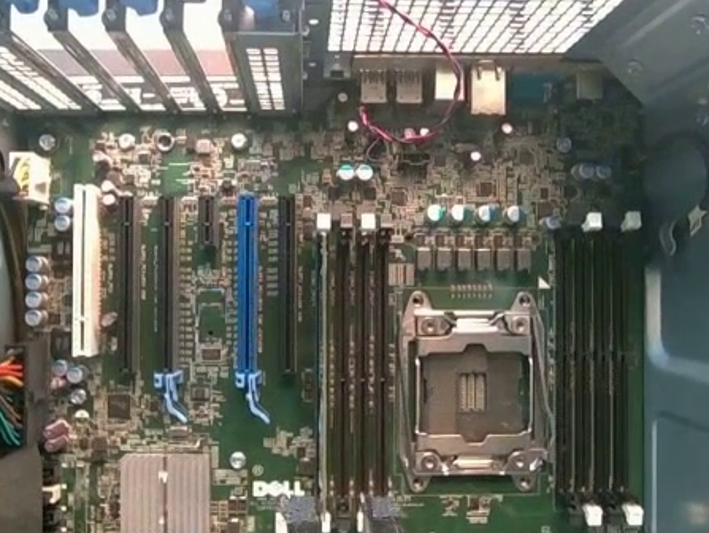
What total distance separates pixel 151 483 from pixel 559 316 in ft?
0.742

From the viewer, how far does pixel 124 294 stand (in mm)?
307

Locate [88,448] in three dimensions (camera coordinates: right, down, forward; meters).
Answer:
(-0.138, 0.094, 0.312)

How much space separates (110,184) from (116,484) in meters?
0.154

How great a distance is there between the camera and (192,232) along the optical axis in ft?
1.052

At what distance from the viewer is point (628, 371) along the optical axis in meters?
0.336

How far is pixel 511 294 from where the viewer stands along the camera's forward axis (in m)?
0.333

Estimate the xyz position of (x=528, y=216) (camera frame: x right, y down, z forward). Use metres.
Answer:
(0.091, -0.026, 0.335)

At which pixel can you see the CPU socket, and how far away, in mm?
(470,392), 327 mm

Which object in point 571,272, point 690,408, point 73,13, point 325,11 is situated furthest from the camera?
point 571,272

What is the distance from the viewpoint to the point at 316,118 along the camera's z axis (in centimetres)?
32.8

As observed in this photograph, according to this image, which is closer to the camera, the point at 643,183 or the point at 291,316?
the point at 291,316

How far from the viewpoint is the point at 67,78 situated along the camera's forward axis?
0.265m

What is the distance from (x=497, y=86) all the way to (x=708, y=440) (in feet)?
0.617

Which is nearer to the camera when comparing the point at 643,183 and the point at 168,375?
the point at 168,375

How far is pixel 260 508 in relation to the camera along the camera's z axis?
31.8cm

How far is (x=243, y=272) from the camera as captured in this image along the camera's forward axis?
31.3cm

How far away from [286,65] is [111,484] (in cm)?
22.6
